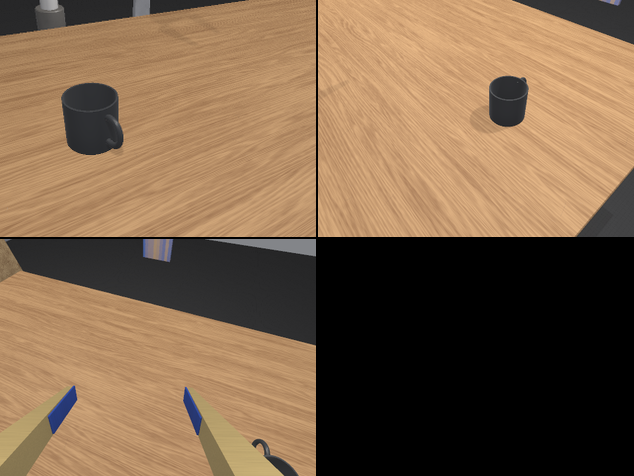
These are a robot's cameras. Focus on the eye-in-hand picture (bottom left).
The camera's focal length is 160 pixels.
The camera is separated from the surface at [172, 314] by 71.2 centimetres.
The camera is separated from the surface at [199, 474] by 36.2 centimetres.
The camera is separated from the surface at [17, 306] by 66.7 centimetres.
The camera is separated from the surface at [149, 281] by 261.0 centimetres.
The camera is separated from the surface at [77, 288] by 78.0 centimetres.
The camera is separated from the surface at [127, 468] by 35.1 centimetres.
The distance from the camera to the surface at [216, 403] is 47.6 centimetres.
